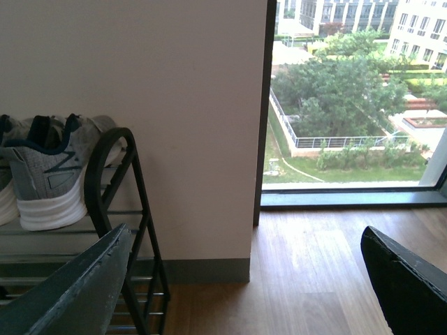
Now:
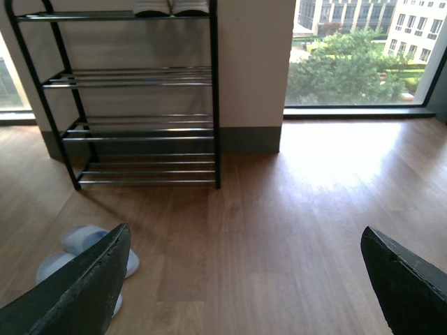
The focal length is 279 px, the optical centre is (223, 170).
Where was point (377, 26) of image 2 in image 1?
[379, 26]
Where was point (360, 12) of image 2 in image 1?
[362, 11]
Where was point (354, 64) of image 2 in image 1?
[355, 67]
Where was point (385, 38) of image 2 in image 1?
[387, 37]
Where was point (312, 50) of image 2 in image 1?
[313, 51]
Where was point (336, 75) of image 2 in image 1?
[338, 78]
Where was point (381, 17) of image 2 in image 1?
[383, 17]
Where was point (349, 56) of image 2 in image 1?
[350, 57]
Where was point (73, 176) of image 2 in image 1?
hidden
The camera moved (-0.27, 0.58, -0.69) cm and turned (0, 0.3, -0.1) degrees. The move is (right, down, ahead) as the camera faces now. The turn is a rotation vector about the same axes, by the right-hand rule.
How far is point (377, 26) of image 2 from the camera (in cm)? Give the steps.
In image 1: (379, 26)
Lens distortion: small
With the camera's turn undone = (379, 26) rotated by (0, -0.3, 0.1) degrees = (377, 27)
Shift in y = 27 - 26 = 1 px, too small to triangulate
Depth by eye ≈ 126.1 cm
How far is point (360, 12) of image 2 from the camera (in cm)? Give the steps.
In image 1: (362, 11)
Lens distortion: small
With the camera's turn undone = (362, 11) rotated by (0, -0.3, 0.1) degrees = (360, 12)
Shift in x = 360 - 360 = 0 px, too small to triangulate
Depth by eye ≈ 123.5 cm
